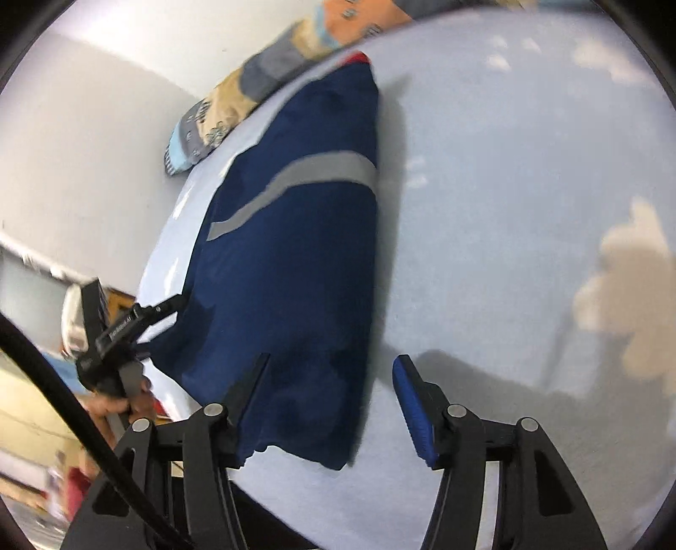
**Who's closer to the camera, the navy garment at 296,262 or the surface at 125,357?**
The navy garment at 296,262 is the nearer one.

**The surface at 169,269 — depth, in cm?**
Looks like 50.7 cm.

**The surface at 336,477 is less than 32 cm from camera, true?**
yep

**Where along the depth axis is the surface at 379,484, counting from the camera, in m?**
Estimated at 0.114 m.

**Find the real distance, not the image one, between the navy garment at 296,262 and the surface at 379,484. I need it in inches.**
It comes to 5.3 in.

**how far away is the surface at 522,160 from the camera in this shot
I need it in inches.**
About 4.6 in from the camera.

